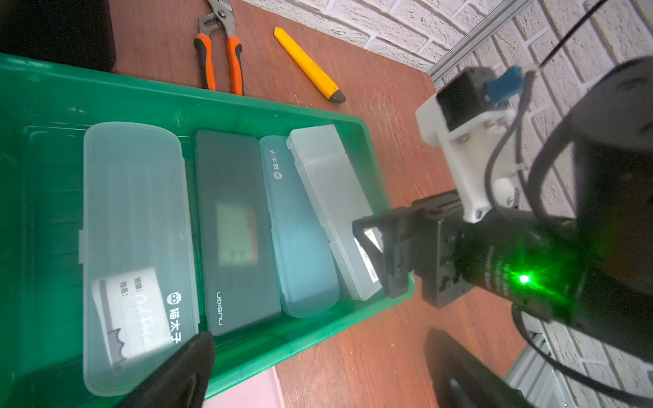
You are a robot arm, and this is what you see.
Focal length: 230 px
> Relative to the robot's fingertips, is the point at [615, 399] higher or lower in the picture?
Lower
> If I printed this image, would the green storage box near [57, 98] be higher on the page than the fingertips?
Yes
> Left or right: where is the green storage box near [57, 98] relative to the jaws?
Left
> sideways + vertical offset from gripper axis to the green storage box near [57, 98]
Left: 210 millimeters; up: 81 millimeters
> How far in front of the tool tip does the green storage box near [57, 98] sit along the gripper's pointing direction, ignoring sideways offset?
About 138 millimeters
